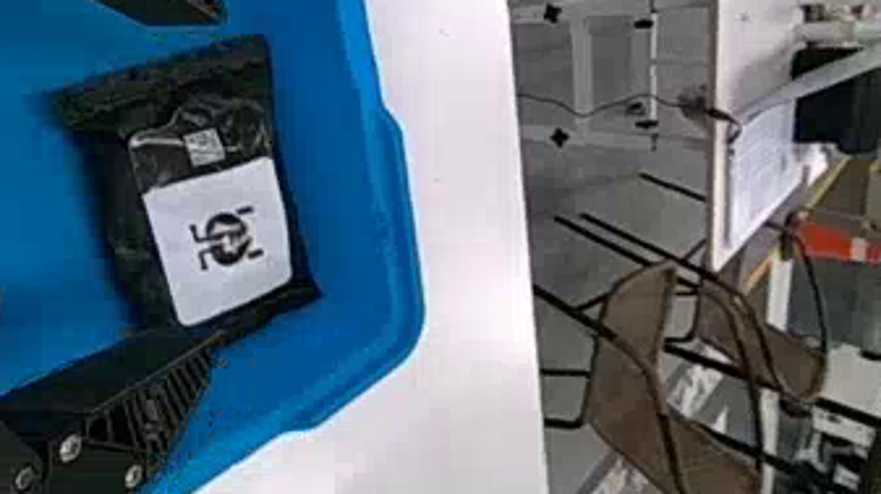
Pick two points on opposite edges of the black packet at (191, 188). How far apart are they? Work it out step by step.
Actual size ≈ 13.3 cm
Opposite edges: (157, 63), (233, 337)
Size in pixels = √((233 - 157)² + (337 - 63)²) = 284 px
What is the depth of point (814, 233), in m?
4.17
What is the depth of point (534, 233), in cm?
188.1
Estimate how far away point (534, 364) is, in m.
0.52
